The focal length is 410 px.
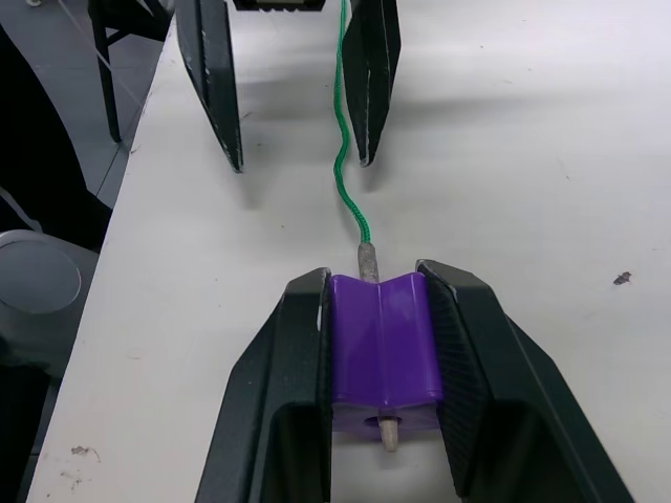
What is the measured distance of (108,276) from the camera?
0.420 feet

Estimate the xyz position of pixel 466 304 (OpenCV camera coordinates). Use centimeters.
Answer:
(2.3, 1.0, 7.3)

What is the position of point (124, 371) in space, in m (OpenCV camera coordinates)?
(-0.058, 0.034, 0.111)

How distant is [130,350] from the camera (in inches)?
4.51

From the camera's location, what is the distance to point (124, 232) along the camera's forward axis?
0.456 feet

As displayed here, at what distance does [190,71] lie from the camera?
0.420 ft

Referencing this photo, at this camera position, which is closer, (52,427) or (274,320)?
(274,320)

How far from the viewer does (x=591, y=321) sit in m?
0.119

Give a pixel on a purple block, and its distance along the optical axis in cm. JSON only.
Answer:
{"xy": [380, 341], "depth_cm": 8.4}

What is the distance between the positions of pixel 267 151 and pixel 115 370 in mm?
94

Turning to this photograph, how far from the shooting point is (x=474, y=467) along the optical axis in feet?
0.210

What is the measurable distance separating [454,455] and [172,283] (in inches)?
3.73

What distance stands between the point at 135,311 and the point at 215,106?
67mm

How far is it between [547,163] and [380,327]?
0.115 m

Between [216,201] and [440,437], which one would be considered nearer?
[440,437]

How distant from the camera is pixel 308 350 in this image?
6.8cm

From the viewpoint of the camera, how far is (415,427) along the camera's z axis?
0.089 metres

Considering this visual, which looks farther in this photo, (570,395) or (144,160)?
(144,160)
